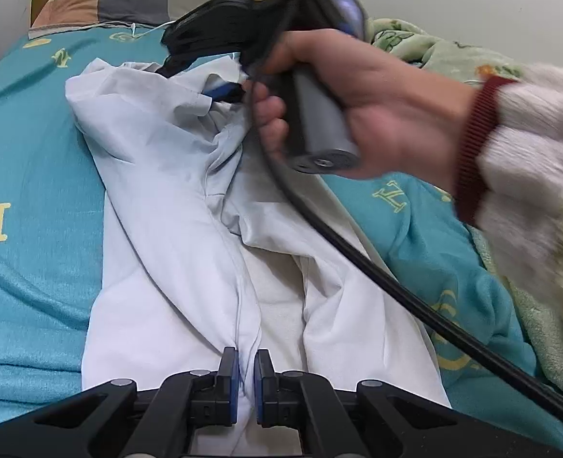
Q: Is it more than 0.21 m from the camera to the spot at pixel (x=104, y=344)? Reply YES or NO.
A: NO
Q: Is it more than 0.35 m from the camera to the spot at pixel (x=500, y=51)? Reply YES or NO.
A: YES
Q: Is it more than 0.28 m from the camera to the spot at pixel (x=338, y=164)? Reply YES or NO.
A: NO
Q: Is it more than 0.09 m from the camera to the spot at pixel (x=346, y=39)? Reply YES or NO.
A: YES
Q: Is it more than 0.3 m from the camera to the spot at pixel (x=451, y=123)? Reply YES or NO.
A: NO
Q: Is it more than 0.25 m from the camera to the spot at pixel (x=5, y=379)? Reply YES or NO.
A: NO
